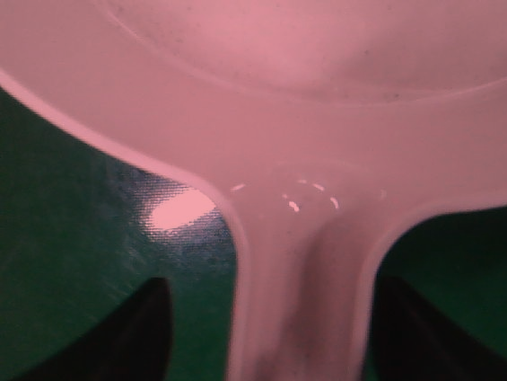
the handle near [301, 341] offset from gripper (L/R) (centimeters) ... 0.5 to the right
